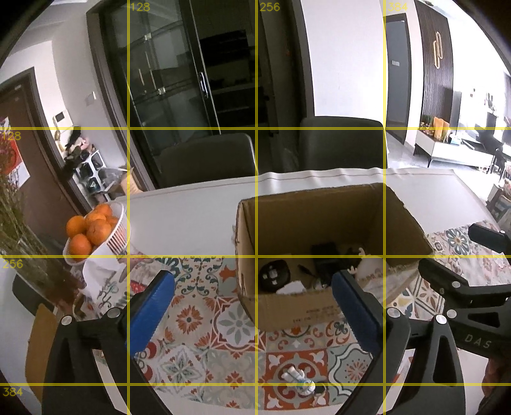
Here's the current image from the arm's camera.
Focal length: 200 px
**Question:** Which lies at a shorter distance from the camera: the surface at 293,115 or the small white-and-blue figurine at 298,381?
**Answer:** small white-and-blue figurine at 298,381

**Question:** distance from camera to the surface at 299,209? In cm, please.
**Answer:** 29.1

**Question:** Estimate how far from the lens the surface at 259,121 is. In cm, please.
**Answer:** 293.7

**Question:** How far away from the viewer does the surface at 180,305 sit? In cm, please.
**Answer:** 33.2

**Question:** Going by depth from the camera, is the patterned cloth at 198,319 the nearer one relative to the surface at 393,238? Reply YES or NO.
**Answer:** NO

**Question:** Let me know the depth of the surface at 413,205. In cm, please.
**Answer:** 41.1

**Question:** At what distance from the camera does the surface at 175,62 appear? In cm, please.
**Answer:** 102.2

